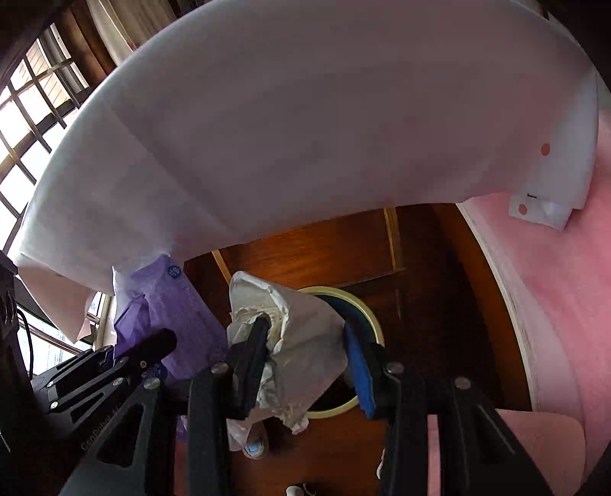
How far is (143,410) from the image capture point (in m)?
0.053

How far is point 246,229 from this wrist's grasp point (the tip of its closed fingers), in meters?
0.069

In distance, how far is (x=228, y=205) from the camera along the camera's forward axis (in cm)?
12.1

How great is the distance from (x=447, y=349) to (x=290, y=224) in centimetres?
58.4

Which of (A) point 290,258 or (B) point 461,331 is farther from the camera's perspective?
(A) point 290,258

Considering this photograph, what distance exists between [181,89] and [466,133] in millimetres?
136

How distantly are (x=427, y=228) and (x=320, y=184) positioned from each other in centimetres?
70.5

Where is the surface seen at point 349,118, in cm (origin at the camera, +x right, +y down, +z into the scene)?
(1.8, -6.2, 8.5)

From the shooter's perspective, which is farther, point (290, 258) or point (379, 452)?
point (290, 258)

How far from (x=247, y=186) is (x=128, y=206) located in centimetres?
7.6

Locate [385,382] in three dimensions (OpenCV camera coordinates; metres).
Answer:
(0.029, 0.044, 0.075)

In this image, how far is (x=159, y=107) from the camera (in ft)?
0.220

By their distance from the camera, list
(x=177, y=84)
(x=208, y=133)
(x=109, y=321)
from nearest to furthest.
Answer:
(x=177, y=84) < (x=208, y=133) < (x=109, y=321)

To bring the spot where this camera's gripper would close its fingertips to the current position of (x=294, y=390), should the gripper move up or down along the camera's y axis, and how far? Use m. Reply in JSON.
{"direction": "down", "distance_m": 0.035}

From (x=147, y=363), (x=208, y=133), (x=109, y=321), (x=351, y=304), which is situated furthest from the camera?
(x=109, y=321)

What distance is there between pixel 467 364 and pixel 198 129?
68.7cm

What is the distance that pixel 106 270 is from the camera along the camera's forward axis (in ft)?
0.505

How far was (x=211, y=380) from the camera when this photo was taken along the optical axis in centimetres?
7.1

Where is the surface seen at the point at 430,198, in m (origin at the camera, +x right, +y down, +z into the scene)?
(0.079, -0.041, 0.130)

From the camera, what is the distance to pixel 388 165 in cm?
10.7

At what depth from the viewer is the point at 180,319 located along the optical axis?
150 millimetres

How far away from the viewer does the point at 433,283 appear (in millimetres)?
605

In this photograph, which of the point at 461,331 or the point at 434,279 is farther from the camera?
the point at 434,279

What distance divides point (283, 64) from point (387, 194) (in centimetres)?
9.0

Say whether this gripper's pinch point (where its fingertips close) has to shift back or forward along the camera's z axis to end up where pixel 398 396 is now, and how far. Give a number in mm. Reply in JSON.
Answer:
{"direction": "back", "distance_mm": 65}

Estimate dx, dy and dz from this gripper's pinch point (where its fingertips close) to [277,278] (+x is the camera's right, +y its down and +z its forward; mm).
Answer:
(-97, 16, 648)

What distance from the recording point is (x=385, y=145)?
0.097m
